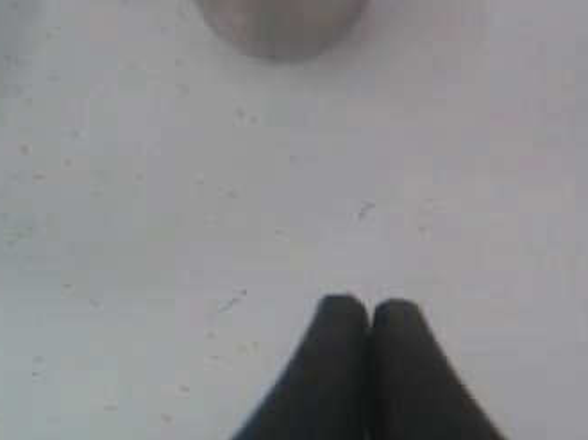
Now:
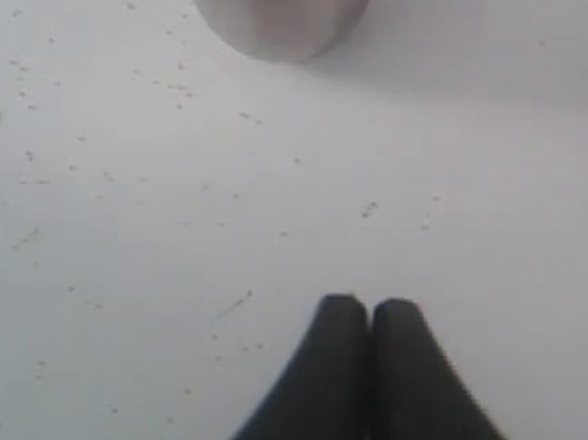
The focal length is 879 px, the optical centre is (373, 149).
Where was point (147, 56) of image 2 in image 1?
[145, 52]
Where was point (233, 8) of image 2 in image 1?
[232, 6]
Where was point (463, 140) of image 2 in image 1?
[461, 141]
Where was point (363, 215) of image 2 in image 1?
[360, 215]
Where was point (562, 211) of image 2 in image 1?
[558, 214]
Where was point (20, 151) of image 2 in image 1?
[17, 146]
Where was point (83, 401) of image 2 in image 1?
[77, 398]
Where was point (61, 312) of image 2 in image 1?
[56, 308]
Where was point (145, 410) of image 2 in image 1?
[139, 407]
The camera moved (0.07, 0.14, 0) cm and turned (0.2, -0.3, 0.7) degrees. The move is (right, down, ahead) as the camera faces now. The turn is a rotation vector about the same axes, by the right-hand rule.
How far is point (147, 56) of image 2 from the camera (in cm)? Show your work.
Same point in image 1: (145, 52)
Lens distortion: small
Without the rotation = (145, 52) rotated by (-0.2, 0.3, -0.7) degrees = (149, 58)
Parallax in x = 149 - 147 = 2 px, too small to triangulate
Depth: about 37.3 cm
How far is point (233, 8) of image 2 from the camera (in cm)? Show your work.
Same point in image 1: (232, 6)
Lens distortion: small
Without the rotation = (232, 6) rotated by (-0.2, 0.3, -0.7) degrees = (235, 11)
Parallax in y = 11 - 8 = 3 px, too small to triangulate
Depth: about 32.1 cm
